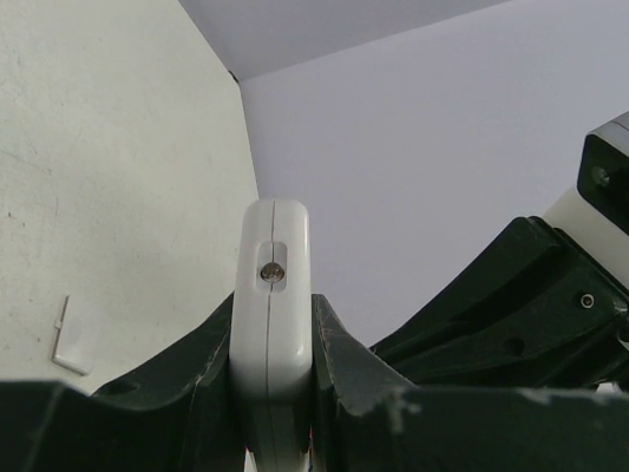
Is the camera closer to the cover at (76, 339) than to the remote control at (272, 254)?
no
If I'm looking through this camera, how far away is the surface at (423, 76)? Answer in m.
0.916 m
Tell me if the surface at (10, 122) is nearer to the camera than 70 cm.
yes
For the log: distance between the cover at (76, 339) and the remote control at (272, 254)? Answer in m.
0.264 m
